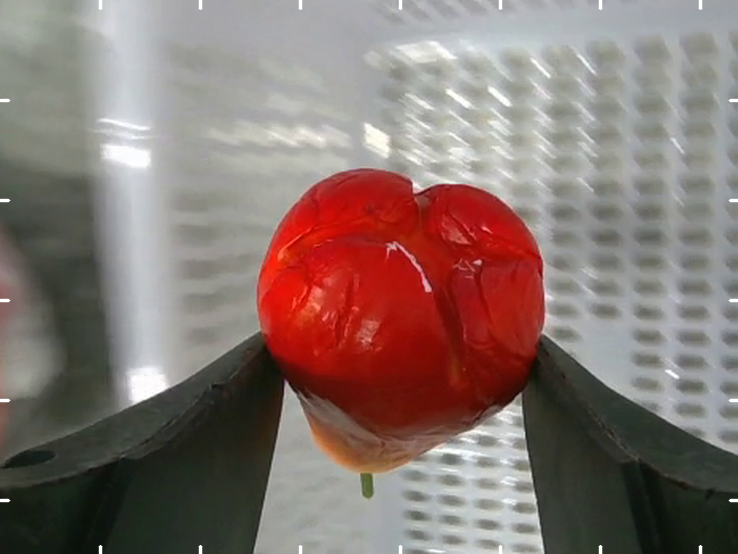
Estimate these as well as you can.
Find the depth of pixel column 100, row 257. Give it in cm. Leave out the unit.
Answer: 32.7
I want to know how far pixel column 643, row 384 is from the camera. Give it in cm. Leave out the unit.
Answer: 23.5
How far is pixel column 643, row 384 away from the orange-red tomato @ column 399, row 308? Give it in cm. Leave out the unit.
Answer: 16.4
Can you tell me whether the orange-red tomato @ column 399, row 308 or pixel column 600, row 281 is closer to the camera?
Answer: orange-red tomato @ column 399, row 308
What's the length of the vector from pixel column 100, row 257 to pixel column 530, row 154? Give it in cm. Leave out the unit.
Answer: 22.0
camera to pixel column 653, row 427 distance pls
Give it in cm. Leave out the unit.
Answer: 8.1
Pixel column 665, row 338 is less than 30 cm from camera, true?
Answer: yes
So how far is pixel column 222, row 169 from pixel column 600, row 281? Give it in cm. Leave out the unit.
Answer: 14.4
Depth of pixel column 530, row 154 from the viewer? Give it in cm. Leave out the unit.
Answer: 23.7
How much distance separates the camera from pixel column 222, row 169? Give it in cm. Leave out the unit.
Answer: 20.0
